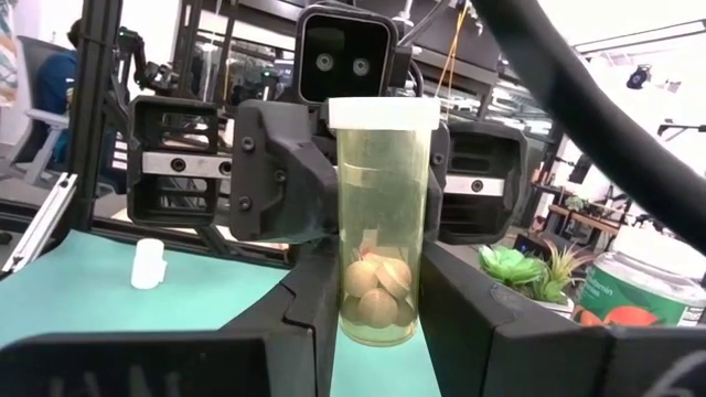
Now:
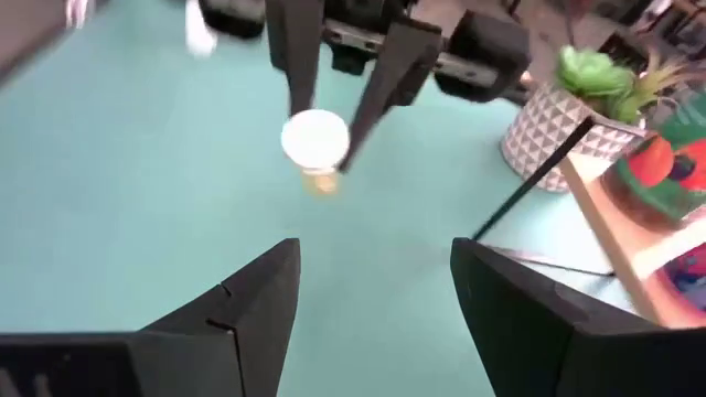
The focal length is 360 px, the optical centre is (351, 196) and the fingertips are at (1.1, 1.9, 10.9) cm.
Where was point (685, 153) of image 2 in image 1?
[611, 321]
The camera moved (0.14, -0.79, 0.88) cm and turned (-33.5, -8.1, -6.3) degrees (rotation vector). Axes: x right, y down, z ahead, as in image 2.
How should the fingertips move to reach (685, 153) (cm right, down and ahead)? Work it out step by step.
In image 1: (611, 321)
Lens distortion: small, but there's too little parallax to triangulate reliably
Estimated depth ≈ 21.6 cm
Right of the camera ≈ 20.3 cm
Down from the camera ≈ -2.6 cm
From the fingertips = (right, down, depth) − fingertips = (20.3, -2.6, 21.6) − (1.1, 1.9, 10.9) = (19.2, -4.5, 10.7) cm
Is that point where the fingertips would close? no
